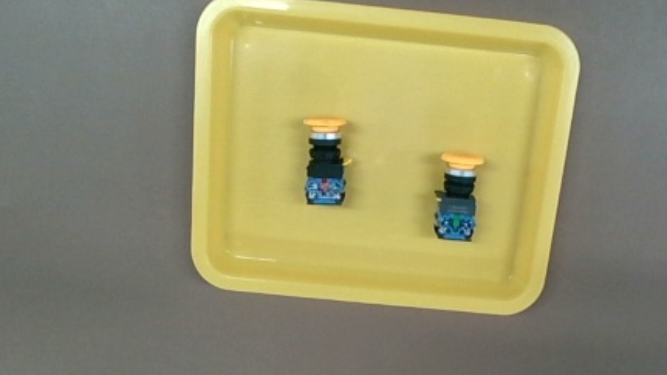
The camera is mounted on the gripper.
The true width of the yellow tray at pixel (424,86) is 0.329 m.
